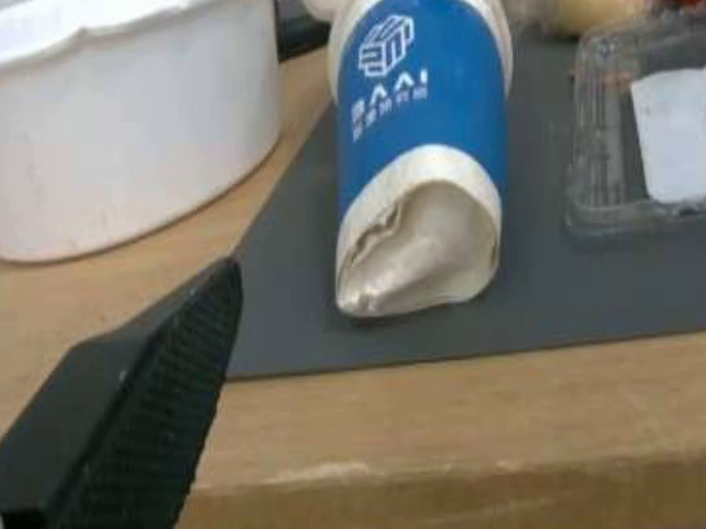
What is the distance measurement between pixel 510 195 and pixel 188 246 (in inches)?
6.86

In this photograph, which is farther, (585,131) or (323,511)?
(585,131)

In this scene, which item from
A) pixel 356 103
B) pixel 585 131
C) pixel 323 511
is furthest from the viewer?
pixel 585 131

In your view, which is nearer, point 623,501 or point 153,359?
point 153,359

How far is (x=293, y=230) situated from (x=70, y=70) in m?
0.121

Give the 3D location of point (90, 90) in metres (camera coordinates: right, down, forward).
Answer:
(-0.129, -0.065, 0.330)

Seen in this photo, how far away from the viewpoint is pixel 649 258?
0.228 m

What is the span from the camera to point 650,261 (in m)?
0.226

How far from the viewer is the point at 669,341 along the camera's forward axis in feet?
0.639

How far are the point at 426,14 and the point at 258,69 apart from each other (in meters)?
0.158

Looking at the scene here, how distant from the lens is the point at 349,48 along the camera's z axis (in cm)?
28.5

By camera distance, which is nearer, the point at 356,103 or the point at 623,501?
the point at 623,501

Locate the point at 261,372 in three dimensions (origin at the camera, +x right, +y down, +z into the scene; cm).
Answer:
(-3.3, 3.0, 24.8)

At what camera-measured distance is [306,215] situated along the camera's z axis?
1.122 feet

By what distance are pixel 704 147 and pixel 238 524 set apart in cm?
22.6

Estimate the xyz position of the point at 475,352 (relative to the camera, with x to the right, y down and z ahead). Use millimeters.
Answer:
(43, 23, 220)

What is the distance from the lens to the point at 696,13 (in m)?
0.362

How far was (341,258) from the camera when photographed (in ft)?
0.786

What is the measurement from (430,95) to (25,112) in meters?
0.209

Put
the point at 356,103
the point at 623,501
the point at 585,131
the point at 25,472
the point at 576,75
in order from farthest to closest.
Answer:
the point at 576,75 > the point at 585,131 > the point at 356,103 > the point at 623,501 > the point at 25,472

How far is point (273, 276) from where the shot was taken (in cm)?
30.3

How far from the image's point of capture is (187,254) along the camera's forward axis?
34.9 cm

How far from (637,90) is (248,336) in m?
0.231
